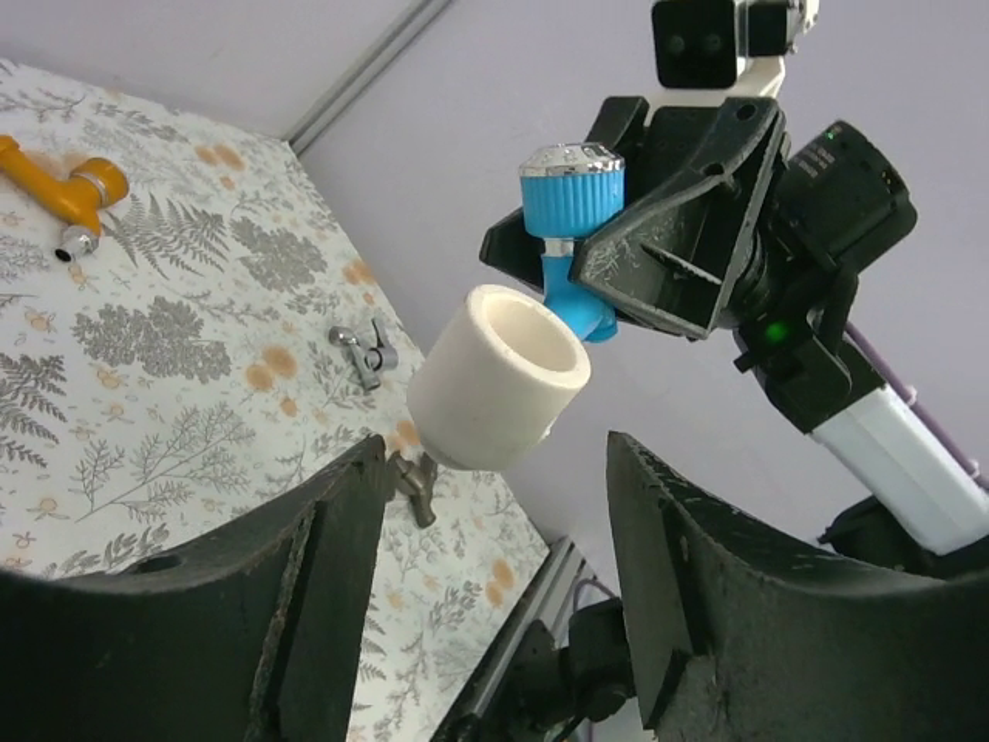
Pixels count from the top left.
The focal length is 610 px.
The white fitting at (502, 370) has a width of four centimetres.
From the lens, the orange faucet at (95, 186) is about fifty centimetres away.
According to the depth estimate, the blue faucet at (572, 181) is twenty centimetres from the camera.
